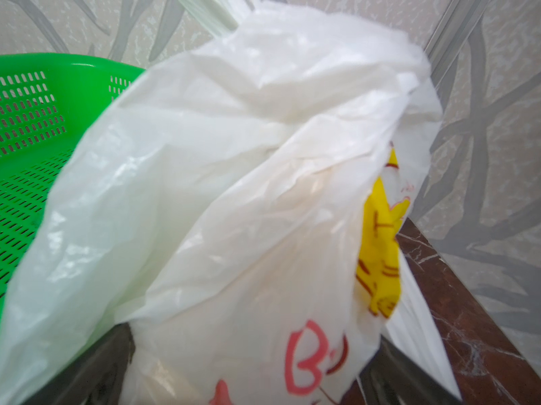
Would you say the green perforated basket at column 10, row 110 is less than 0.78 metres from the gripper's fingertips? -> Yes
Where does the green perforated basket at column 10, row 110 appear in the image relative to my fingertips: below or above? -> Above
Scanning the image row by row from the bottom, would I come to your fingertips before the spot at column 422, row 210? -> Yes
